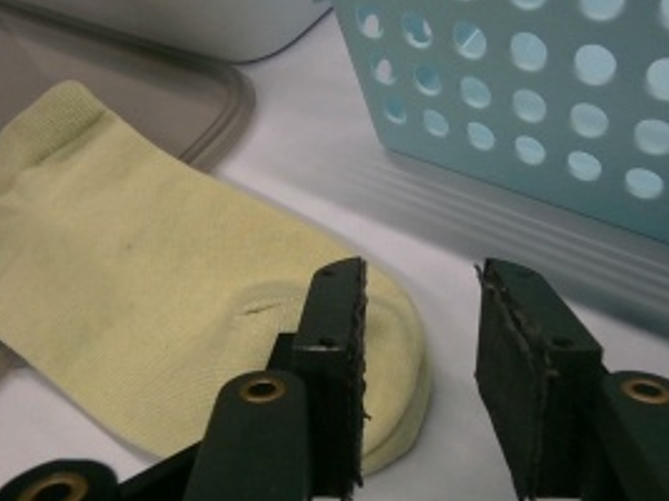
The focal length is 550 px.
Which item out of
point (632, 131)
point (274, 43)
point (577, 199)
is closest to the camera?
point (632, 131)

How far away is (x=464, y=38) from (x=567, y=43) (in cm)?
2.6

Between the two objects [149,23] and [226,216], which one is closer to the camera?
[226,216]

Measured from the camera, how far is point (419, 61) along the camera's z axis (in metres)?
0.144

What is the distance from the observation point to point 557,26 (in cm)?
11.0

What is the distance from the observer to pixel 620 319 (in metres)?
0.131

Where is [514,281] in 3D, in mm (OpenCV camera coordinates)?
(28, 5, 82)

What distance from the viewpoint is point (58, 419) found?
0.161 metres

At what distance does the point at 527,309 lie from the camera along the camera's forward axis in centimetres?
7.4

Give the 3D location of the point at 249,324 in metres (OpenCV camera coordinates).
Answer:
(-0.023, 0.020, 0.149)

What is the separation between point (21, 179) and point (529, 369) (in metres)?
0.200

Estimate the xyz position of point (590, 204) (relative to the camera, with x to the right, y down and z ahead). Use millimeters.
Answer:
(70, -13, 144)

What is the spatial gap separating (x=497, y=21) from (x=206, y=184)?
0.108 meters

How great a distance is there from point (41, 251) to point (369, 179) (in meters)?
0.112

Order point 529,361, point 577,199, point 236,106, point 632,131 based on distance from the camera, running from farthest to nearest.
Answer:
point 236,106 → point 577,199 → point 632,131 → point 529,361

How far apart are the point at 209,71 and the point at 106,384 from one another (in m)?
0.147

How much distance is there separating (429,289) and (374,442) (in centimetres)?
4.9

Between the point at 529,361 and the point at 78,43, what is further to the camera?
the point at 78,43

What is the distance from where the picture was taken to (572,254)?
146 mm

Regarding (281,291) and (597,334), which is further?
(281,291)

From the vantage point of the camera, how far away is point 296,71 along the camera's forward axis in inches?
9.27

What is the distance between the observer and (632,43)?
0.102 m

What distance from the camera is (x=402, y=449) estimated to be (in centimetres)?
12.3
